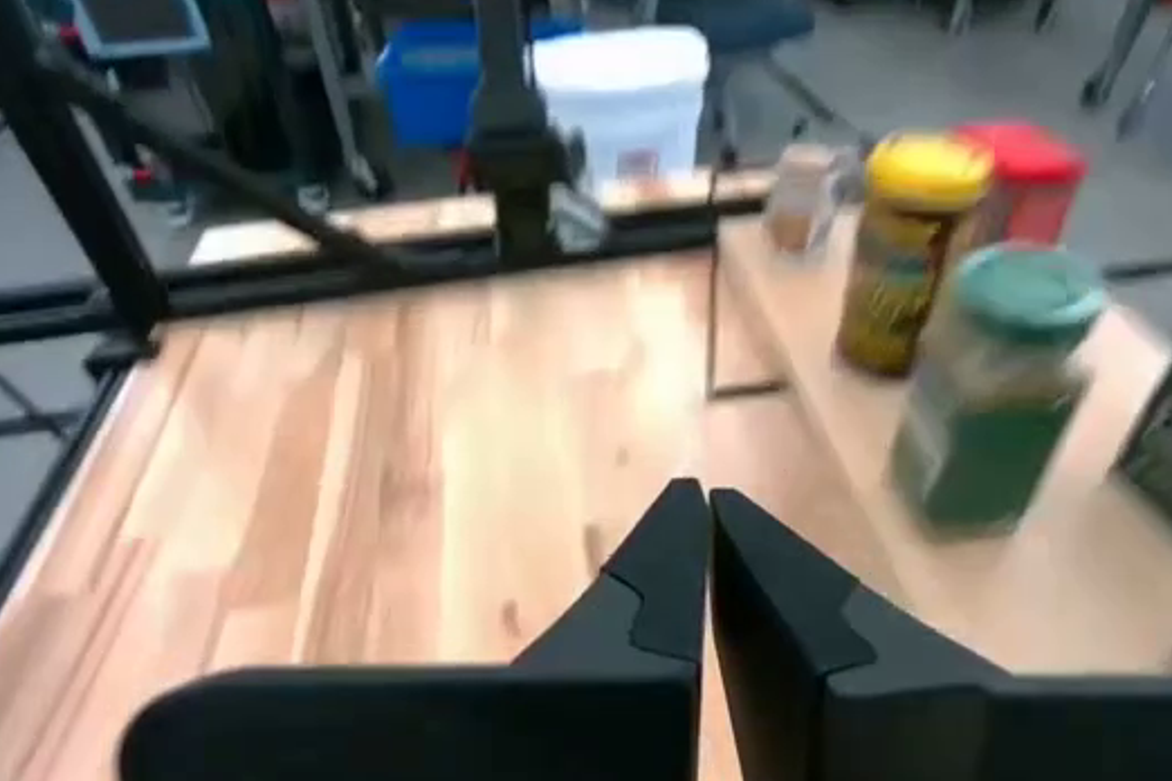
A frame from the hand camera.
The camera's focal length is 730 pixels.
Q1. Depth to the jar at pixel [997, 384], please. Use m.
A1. In this image, the depth of the jar at pixel [997, 384] is roughly 0.233 meters.

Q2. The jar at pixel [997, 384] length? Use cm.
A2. The overall length of the jar at pixel [997, 384] works out to 10.5 centimeters.

